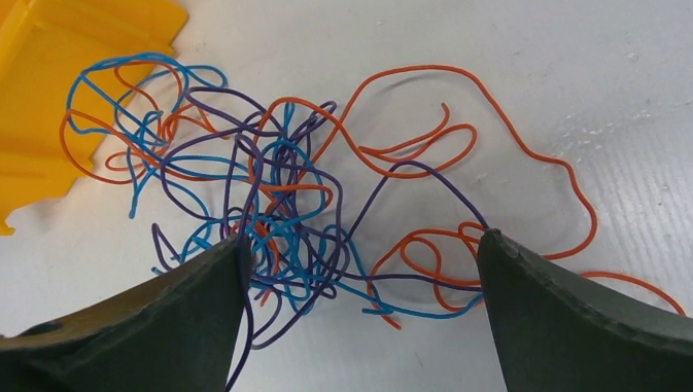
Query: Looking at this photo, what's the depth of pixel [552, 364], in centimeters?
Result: Estimated at 9.0 cm.
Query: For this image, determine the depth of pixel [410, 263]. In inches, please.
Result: It's about 7.9 in away.
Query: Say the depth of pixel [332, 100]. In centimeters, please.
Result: I'd estimate 22.0 cm.
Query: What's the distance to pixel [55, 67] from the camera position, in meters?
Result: 0.221 m, roughly.
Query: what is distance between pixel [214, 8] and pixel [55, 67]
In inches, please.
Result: approx 3.4 in
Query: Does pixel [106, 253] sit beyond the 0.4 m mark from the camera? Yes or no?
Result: No
